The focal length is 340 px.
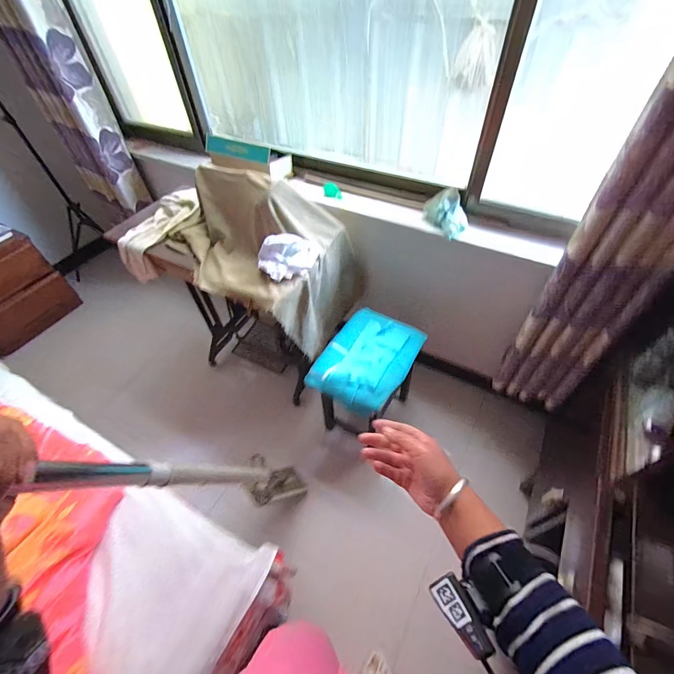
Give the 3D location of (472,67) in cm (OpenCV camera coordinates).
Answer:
(59.5, -117.9, 148.5)

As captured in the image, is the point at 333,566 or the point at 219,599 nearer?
the point at 219,599

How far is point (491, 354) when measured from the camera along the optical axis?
1489 millimetres

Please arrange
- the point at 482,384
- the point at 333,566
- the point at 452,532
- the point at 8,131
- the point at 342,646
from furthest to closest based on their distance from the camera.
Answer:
the point at 8,131 > the point at 482,384 > the point at 333,566 > the point at 342,646 > the point at 452,532

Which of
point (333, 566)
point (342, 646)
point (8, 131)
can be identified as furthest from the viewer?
point (8, 131)

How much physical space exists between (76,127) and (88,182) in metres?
0.35

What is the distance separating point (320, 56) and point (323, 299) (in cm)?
143.6

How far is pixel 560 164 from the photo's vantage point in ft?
4.77

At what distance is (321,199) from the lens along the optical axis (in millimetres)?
1364

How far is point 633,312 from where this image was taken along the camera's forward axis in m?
0.90

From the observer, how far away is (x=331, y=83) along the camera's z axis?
1.85m

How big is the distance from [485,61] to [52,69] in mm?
1826

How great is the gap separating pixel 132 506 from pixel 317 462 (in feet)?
2.48

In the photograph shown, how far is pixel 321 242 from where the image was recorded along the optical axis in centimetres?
115.2

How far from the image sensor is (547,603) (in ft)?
1.02

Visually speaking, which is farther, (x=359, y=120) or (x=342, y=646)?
(x=359, y=120)

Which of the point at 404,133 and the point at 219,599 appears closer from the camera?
the point at 219,599

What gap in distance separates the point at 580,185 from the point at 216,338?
1.81 meters

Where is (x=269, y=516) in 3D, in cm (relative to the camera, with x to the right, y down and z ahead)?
(-25.4, 67.9, 128.1)

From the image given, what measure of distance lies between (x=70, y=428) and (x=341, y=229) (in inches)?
47.26

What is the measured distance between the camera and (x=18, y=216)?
5.964 feet

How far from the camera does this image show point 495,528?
0.37 m

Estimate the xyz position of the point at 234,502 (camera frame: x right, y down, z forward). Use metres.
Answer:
(-0.422, 0.678, 1.394)
